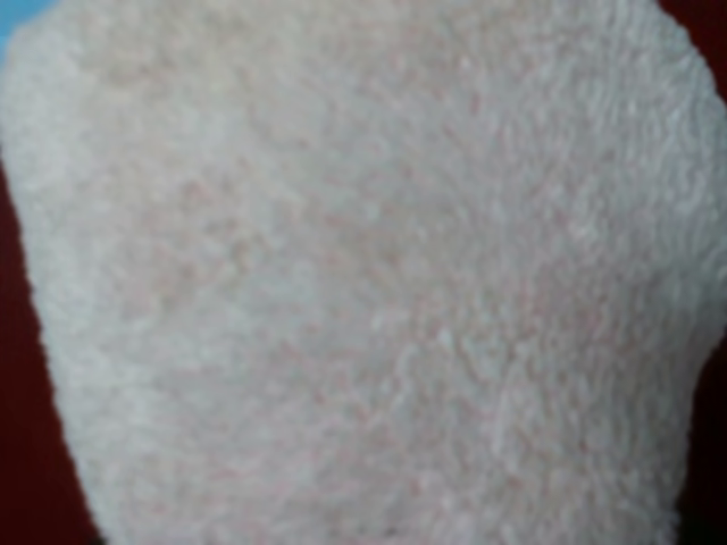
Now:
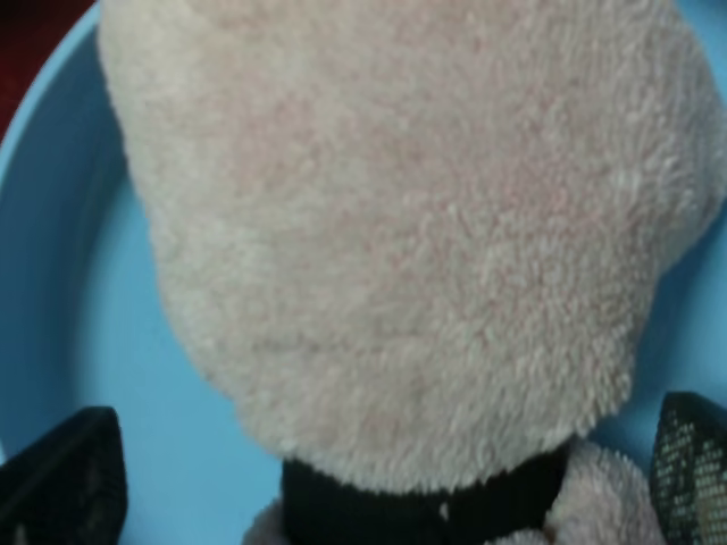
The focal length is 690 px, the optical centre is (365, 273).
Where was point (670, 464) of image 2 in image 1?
out of view
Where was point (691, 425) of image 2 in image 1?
out of view
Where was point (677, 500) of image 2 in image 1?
out of view
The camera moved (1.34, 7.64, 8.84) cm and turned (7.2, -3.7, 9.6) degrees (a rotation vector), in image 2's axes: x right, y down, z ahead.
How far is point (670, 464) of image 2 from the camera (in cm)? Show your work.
In image 1: out of view, so can't triangulate
Depth by eye ~ 10.6 cm
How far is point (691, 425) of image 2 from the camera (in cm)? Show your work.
In image 1: out of view, so can't triangulate
Depth by eye ~ 10.0 cm
